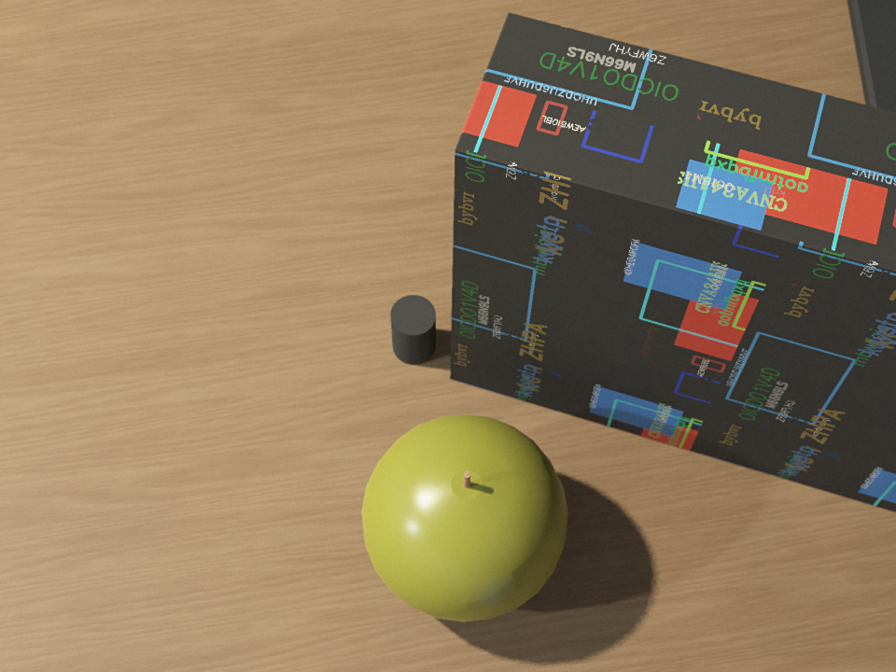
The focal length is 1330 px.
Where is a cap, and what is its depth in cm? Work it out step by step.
Pixel: (413, 329)
Edges: (391, 329), (435, 329)
Span in the image = 435 − 391 = 44 px
True span ≈ 1.8 cm
Distance = focal length × true span ÷ span in the image = 1330 × 1.8 ÷ 44 = 54.4 cm
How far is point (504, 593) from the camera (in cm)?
47.6
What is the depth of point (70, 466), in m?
0.55
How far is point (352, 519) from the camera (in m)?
0.54
